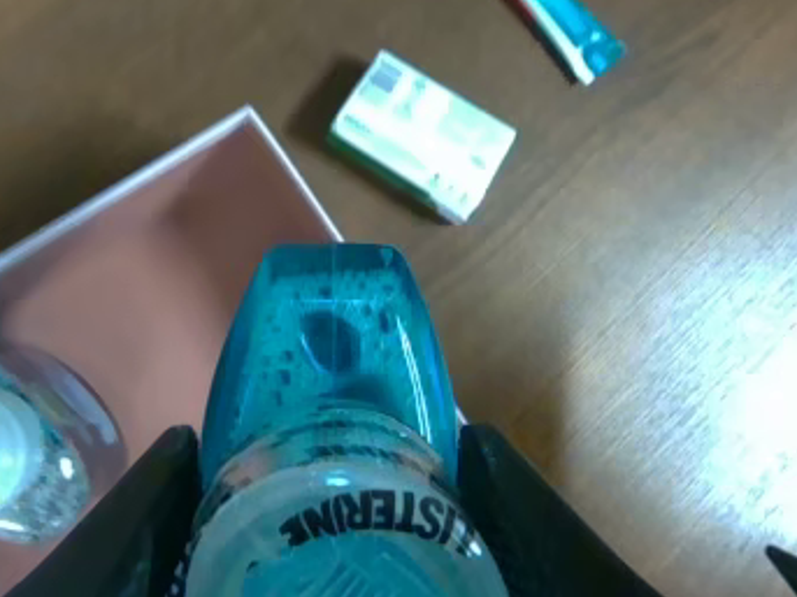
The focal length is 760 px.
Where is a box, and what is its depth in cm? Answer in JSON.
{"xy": [417, 135], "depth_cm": 39.4}
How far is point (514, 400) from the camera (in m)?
0.402
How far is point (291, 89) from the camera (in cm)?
42.2
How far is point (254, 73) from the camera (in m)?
0.422
